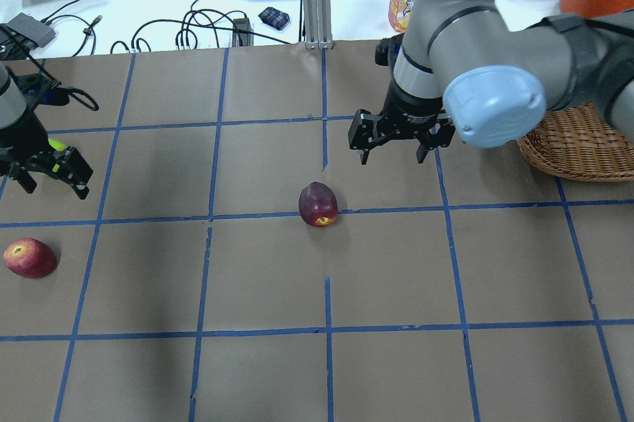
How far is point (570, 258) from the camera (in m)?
0.82
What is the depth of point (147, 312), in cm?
81.8
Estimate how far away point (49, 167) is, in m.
0.64
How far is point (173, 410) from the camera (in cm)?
74.2
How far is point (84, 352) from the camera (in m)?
0.80
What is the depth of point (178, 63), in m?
1.08
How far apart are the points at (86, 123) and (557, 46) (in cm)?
100.2
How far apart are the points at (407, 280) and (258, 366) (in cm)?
31.9
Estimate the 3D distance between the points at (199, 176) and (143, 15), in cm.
66.8
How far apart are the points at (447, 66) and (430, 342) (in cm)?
52.8
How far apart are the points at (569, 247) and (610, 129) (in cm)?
29.3
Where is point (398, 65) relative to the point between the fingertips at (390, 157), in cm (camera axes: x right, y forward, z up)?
-2.2, -17.9, 8.3
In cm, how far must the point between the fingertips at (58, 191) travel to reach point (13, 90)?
20.6
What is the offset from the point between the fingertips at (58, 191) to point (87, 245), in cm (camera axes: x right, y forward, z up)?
-4.8, 17.7, -10.0
